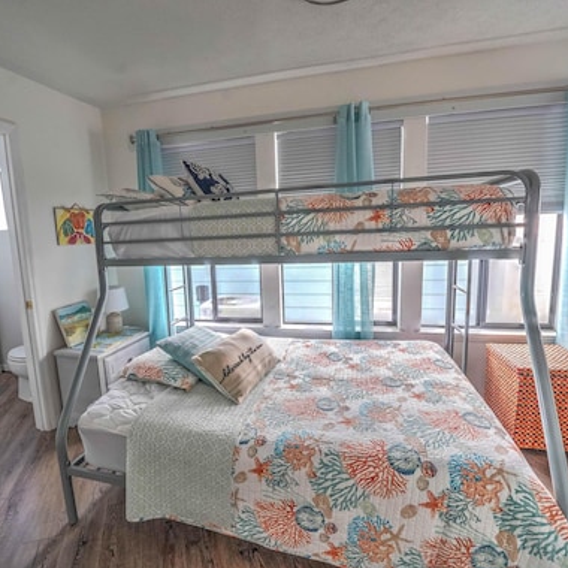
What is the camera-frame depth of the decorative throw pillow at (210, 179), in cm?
201.2
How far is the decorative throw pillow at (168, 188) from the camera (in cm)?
184.4
